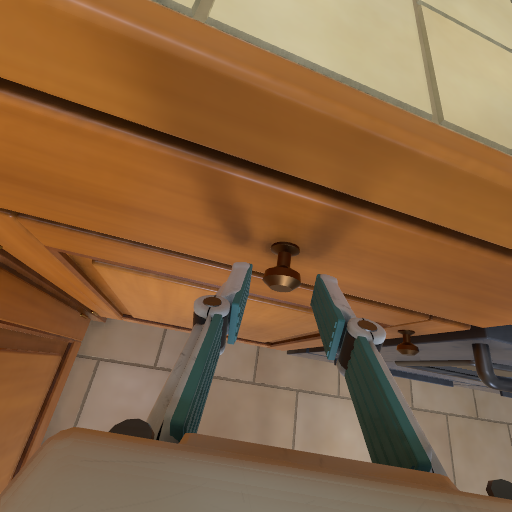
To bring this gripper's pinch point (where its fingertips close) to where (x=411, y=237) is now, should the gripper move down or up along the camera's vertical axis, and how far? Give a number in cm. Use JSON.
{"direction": "up", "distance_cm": 3.7}

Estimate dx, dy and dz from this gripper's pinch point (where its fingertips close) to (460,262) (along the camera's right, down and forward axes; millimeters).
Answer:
(123, -21, 13)

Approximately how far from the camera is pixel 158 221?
0.636ft

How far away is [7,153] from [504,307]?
1.283 feet

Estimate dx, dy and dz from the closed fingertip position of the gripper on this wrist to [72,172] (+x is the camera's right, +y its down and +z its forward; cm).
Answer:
(-12.3, -7.4, -1.5)

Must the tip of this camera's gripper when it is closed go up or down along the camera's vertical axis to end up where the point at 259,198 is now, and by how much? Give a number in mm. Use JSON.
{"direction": "up", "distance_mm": 58}

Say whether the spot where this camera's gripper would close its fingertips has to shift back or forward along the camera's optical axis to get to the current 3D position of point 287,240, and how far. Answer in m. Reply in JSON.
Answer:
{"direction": "forward", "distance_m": 0.021}

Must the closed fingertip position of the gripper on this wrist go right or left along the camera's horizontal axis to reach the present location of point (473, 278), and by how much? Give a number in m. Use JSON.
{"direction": "right", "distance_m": 0.147}

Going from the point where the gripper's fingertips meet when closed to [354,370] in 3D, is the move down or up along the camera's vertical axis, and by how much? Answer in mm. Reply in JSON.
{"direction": "down", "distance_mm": 23}

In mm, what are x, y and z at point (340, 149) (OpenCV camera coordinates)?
(36, -45, 114)

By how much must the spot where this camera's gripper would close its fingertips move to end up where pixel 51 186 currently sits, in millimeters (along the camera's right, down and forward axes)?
(-148, -70, 2)

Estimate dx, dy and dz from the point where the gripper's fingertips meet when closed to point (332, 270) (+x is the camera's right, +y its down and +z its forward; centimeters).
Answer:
(4.8, -1.3, 5.7)

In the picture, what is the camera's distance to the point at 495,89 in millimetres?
145

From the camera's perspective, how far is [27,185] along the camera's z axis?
0.575 feet

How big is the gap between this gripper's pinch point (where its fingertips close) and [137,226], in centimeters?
12.3

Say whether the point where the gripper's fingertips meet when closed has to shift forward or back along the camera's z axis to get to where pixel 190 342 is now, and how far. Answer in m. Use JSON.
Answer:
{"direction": "back", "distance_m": 0.062}

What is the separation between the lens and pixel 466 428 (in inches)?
42.73

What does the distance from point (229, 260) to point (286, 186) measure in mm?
114

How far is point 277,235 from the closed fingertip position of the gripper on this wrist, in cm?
4.3
